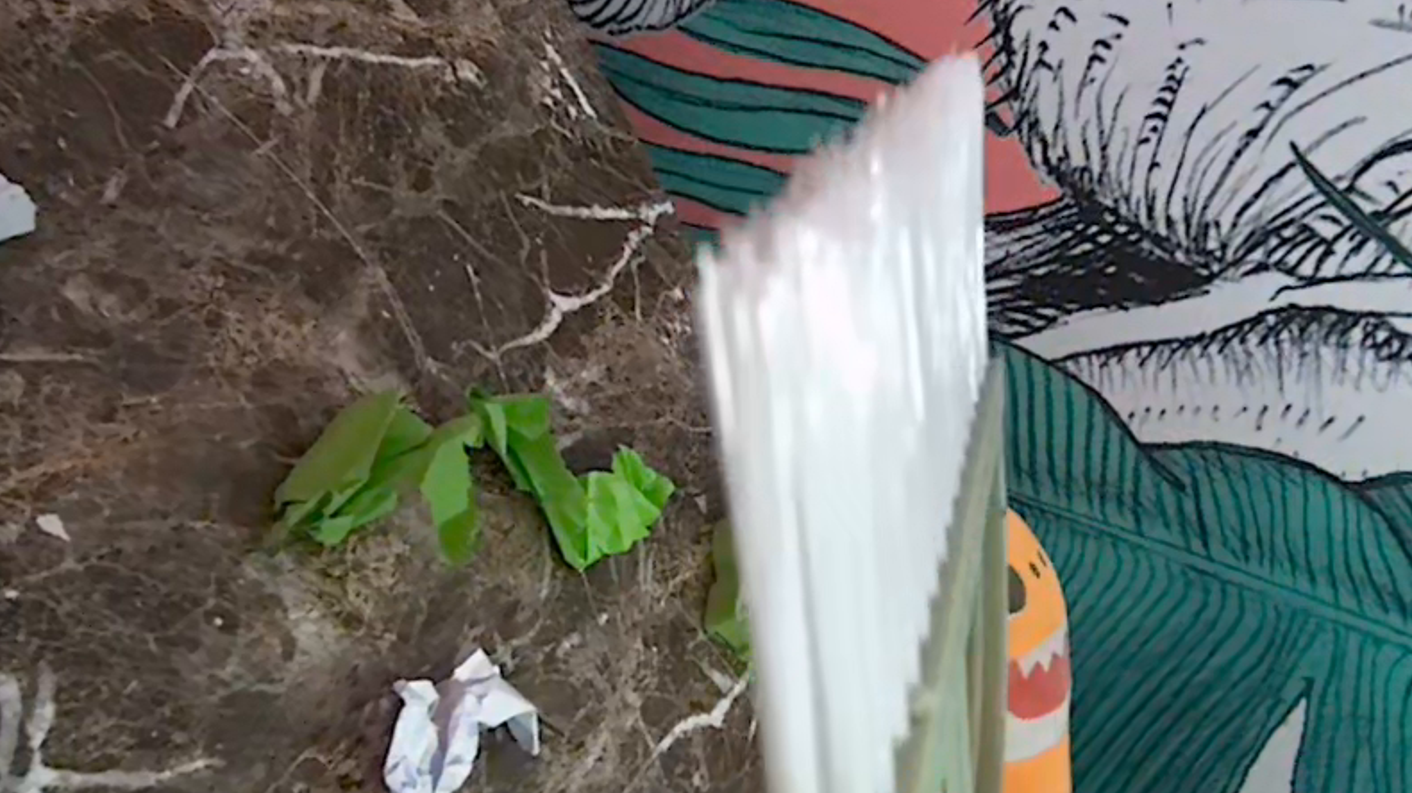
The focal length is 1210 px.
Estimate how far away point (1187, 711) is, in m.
0.655
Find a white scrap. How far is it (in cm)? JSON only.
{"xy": [469, 704], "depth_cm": 35.9}
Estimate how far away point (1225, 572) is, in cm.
62.6
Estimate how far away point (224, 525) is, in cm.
34.5
